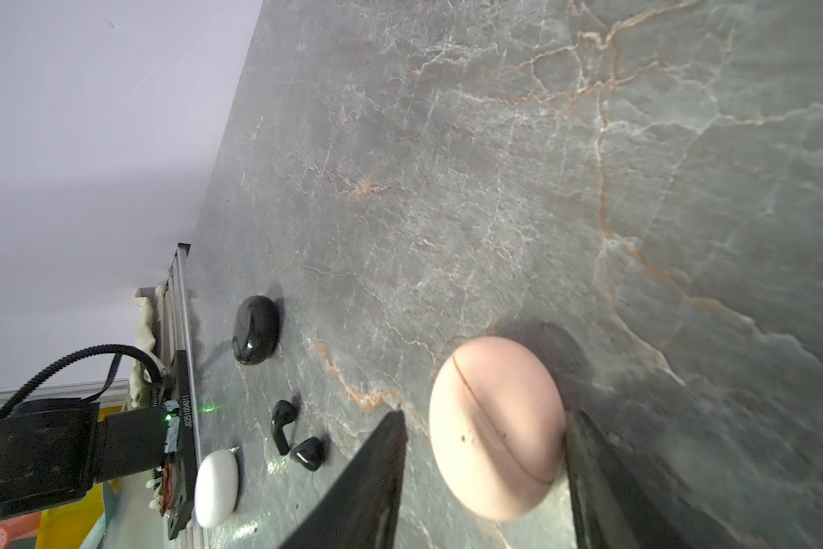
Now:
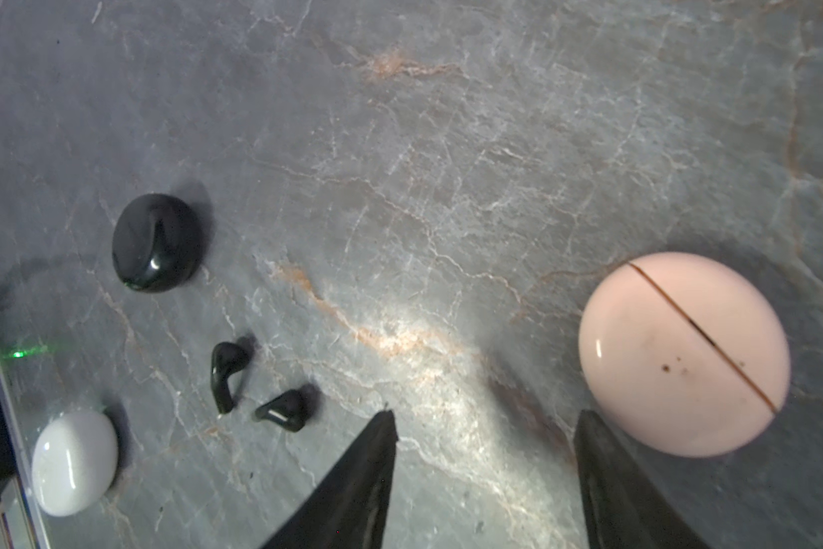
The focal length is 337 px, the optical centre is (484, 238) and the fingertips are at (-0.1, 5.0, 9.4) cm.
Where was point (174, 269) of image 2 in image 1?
[261, 347]
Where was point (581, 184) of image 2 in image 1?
[467, 262]
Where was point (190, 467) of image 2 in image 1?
[269, 498]
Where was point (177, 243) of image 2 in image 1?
[262, 329]
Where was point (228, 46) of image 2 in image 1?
[293, 189]
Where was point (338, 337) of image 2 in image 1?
[340, 395]
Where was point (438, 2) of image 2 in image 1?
[388, 137]
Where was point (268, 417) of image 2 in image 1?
[298, 459]
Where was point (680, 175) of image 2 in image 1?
[527, 247]
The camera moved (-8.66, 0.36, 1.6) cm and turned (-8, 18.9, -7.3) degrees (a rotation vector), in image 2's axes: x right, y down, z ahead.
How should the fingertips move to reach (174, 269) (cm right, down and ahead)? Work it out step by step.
Same point in image 1: (261, 347)
Lens distortion: small
Without the rotation = (261, 347) rotated by (8, -18.9, 7.3) degrees = (46, 280)
Shift in x = 46 - 174 = -128 px
Pixels from centre = 46 - 484 = -438 px
Depth = (focal length × move right - pixels from centre × move ahead) / shift = (337 × (-8.66) - (-438) × 1.6) / (-128) = (-2918.42 - (-700.8)) / (-128) = -2217.62 / (-128) = 17.3 cm
Right of the camera = (x - centre x) × depth / focal length = (174 - 484) × 17.3 / 337 = -15.9 cm
Down from the camera = (y - centre y) × depth / focal length = (269 - 238) × 17.3 / 337 = 1.6 cm
Offset = (right, down, depth) - fingertips = (-15.9, 1.6, 17.3) - (-0.1, 5.0, 9.4) = (-15.8, -3.4, 7.9) cm
Between the fingers? no
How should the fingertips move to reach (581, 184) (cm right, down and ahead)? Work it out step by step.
Same point in image 1: (467, 262)
Lens distortion: small
Without the rotation = (467, 262) rotated by (8, -18.9, 7.3) degrees = (349, 205)
Shift in x = 349 - 581 = -232 px
Pixels from centre = 349 - 484 = -135 px
Depth = (focal length × move right - pixels from centre × move ahead) / shift = (337 × (-8.66) - (-135) × 1.6) / (-232) = (-2918.42 - (-216)) / (-232) = -2702.42 / (-232) = 11.6 cm
Right of the camera ≈ 3.4 cm
Down from the camera ≈ -1.7 cm
Offset = (right, down, depth) - fingertips = (3.4, -1.7, 11.6) - (-0.1, 5.0, 9.4) = (3.5, -6.7, 2.2) cm
Between the fingers? no
